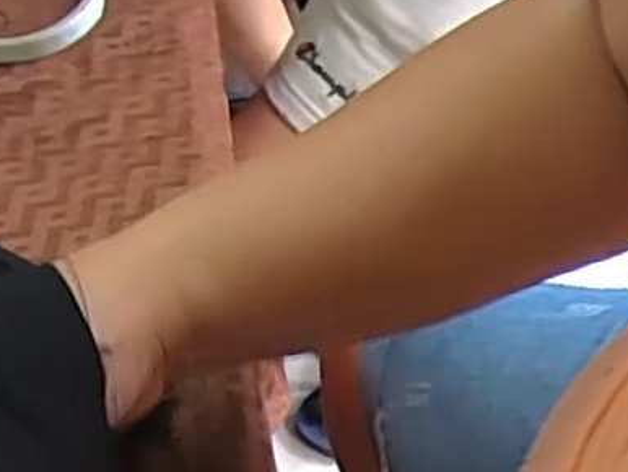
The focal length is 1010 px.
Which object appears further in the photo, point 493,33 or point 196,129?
point 196,129

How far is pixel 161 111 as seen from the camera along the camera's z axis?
0.46 metres

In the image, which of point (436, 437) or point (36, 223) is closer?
point (36, 223)

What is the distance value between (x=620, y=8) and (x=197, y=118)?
7.94 inches

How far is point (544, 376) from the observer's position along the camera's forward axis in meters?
0.52

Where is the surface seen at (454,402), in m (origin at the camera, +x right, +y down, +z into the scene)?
(0.072, 0.086, 0.531)

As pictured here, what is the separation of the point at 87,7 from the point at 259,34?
76.5 cm

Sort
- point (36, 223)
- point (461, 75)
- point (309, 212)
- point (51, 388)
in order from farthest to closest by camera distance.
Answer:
1. point (36, 223)
2. point (461, 75)
3. point (309, 212)
4. point (51, 388)

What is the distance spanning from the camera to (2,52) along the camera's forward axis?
19.22 inches

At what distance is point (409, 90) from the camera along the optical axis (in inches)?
12.93

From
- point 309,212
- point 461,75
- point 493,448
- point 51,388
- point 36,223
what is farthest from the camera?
point 493,448

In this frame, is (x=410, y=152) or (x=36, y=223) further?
(x=36, y=223)

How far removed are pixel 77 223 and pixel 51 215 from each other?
0.01m

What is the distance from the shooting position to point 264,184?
0.30 meters

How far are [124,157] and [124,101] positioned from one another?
3.4 cm

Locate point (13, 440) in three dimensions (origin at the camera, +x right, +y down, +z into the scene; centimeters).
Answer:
(-7.0, 4.8, 23.0)

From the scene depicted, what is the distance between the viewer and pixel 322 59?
716 millimetres

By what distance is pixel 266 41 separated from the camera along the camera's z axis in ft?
4.11

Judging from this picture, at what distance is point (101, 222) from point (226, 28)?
834mm

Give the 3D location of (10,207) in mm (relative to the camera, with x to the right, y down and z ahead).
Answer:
(-132, -12, 430)

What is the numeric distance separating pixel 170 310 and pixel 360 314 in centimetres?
7.2

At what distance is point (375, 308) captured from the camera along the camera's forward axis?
1.045 feet

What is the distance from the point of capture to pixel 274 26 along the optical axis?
1249 mm
